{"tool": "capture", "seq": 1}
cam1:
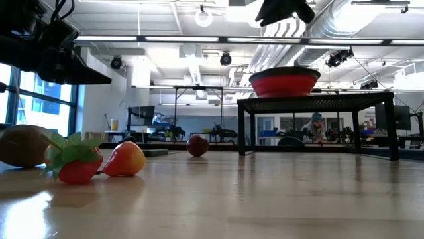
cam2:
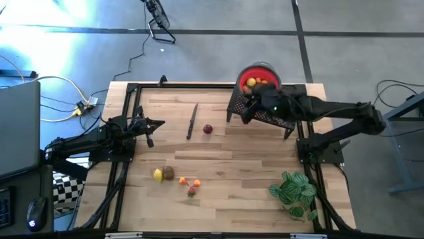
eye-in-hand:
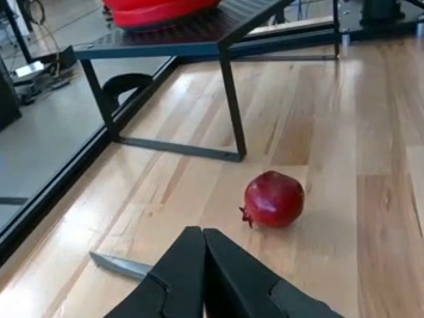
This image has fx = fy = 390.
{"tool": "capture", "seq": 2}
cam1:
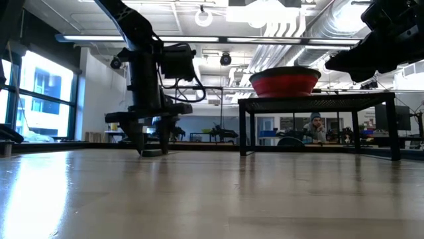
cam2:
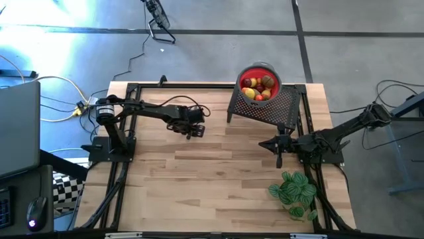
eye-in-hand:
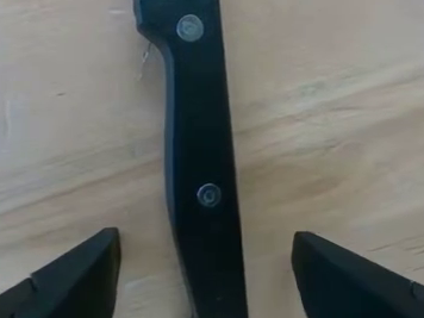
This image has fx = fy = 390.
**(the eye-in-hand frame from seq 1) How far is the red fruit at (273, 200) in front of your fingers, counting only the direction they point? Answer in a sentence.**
Depth-wise, along the approach, the red fruit at (273, 200) lies in front of the fingers by 19 cm.

